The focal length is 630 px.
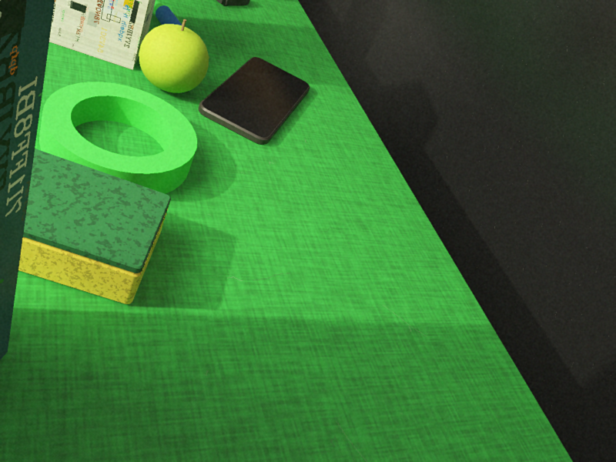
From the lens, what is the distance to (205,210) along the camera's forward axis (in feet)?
1.574

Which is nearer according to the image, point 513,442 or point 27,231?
point 27,231

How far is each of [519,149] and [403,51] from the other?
0.303 m

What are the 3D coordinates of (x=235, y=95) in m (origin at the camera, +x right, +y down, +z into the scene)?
(-0.070, -0.131, 0.607)

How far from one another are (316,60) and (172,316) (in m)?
0.456

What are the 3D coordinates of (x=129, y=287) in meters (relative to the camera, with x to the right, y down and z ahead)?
(-0.106, 0.034, 0.376)

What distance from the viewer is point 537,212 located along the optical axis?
2.317ft

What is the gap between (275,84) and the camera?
2.146 ft

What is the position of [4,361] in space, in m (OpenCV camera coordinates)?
(-0.159, 0.068, 0.331)

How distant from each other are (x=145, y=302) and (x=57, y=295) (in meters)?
0.052

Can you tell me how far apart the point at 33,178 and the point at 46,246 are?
5.1 cm

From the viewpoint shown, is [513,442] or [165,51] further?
[165,51]

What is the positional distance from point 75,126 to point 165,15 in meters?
0.222

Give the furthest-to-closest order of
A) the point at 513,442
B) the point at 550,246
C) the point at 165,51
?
the point at 550,246, the point at 165,51, the point at 513,442

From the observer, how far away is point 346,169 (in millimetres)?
600

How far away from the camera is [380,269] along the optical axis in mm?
508

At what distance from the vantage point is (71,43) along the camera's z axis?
568 millimetres

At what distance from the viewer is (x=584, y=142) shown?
0.657m

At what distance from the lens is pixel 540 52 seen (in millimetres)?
718

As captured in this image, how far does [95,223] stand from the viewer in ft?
1.241

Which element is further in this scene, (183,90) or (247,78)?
(247,78)

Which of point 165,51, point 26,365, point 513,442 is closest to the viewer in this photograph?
point 26,365

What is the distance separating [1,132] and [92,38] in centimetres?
38.0
